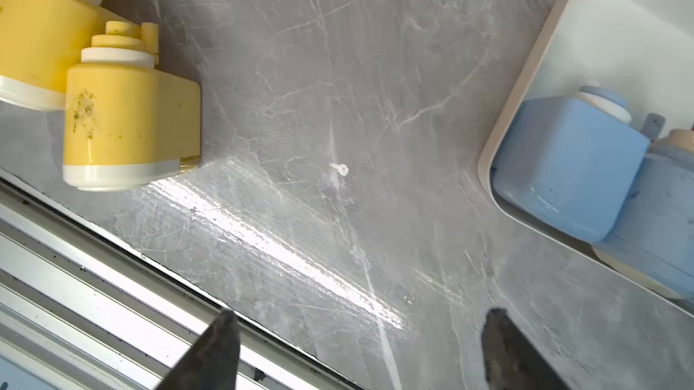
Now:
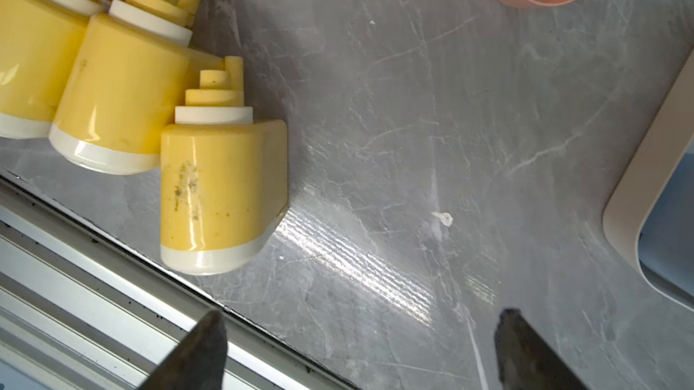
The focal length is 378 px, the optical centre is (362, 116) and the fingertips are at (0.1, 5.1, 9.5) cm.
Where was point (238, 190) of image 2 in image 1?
[132, 118]
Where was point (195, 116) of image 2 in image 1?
[97, 55]
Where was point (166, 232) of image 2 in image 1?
[66, 153]
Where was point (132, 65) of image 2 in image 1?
[43, 13]
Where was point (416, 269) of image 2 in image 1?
[317, 216]
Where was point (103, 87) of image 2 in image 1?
[16, 29]
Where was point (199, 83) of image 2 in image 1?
[104, 31]
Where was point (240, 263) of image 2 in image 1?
[134, 183]
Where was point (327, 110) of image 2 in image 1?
[237, 74]
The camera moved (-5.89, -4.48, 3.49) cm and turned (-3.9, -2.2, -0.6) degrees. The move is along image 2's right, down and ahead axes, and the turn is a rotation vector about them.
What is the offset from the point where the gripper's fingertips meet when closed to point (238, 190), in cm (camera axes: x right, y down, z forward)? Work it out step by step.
Match in image 1: (132, 118)
Lens distortion: small
Without the rotation = (132, 118) rotated by (3.9, 2.2, 0.6) degrees = (151, 90)
Shift in y = 90 - 190 = -100 px
Pixels from centre = 90 - 116 = -26 px
Depth = (focal length * move down - pixels from centre * move ahead) / shift = (378 * (-4.48) - (-26) * 3.49) / (-100) = (-1693.44 - (-90.74)) / (-100) = -1602.7 / (-100) = 16.0 cm
Right of the camera = (x - centre x) * depth / focal length = (238 - 362) * 16.0 / 378 = -5.2 cm
Down from the camera = (y - centre y) * depth / focal length = (190 - 116) * 16.0 / 378 = 3.1 cm
Offset = (right, down, depth) - fingertips = (-5.2, 3.1, 16.0) - (0.1, 5.1, 9.5) = (-5.3, -2.0, 6.5) cm
Would the fingertips close on that exact spot? no
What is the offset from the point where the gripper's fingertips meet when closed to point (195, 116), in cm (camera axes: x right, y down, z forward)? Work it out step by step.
Match in image 1: (97, 55)
Lens distortion: small
Without the rotation = (97, 55) rotated by (3.9, 2.2, 0.6) degrees = (116, 28)
Shift in y = 28 - 116 = -88 px
Pixels from centre = 28 - 116 = -88 px
Depth = (focal length * move down - pixels from centre * move ahead) / shift = (378 * (-4.48) - (-88) * 3.49) / (-88) = (-1693.44 - (-307.12)) / (-88) = -1386.32 / (-88) = 15.8 cm
Right of the camera = (x - centre x) * depth / focal length = (195 - 362) * 15.8 / 378 = -7.0 cm
Down from the camera = (y - centre y) * depth / focal length = (116 - 116) * 15.8 / 378 = 0.0 cm
Offset = (right, down, depth) - fingertips = (-7.0, 0.0, 15.8) - (0.1, 5.1, 9.5) = (-7.1, -5.1, 6.3) cm
Would the fingertips close on that exact spot? no
